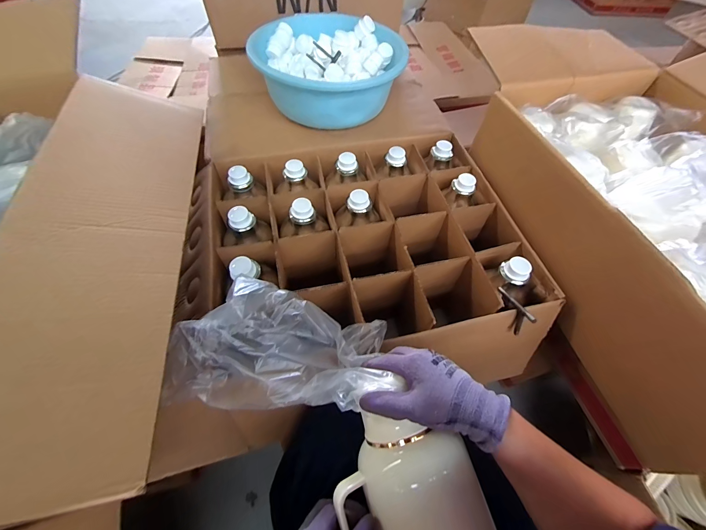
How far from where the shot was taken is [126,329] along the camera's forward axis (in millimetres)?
506

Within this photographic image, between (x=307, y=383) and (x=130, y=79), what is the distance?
52.47 inches

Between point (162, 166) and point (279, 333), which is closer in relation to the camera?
point (279, 333)

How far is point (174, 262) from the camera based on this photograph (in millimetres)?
423

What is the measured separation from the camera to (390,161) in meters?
0.68

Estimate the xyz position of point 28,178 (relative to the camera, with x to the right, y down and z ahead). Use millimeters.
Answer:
(-447, -119, 418)

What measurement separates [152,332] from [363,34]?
2.651ft

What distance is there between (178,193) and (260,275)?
0.18m

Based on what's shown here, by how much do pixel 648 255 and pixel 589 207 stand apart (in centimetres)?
10.4

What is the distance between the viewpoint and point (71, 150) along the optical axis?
1.521 feet

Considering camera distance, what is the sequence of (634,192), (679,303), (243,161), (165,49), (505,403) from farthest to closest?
1. (165,49)
2. (243,161)
3. (634,192)
4. (679,303)
5. (505,403)

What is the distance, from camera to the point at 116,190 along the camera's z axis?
1.489 feet

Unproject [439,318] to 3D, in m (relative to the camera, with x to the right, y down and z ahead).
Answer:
(0.202, 0.124, 0.710)

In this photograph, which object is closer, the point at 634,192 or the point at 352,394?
the point at 352,394

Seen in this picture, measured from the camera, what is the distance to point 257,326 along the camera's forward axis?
0.40 m

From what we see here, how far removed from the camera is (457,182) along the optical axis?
25.30 inches

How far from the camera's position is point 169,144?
0.55m

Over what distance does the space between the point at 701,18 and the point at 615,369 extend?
1.77 m

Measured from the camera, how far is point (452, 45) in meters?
1.33

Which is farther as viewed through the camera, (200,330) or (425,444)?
(200,330)

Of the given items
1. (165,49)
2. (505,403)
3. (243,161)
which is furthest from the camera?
(165,49)

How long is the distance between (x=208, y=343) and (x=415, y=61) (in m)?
1.35

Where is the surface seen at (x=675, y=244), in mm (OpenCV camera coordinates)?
(441, -28, 415)
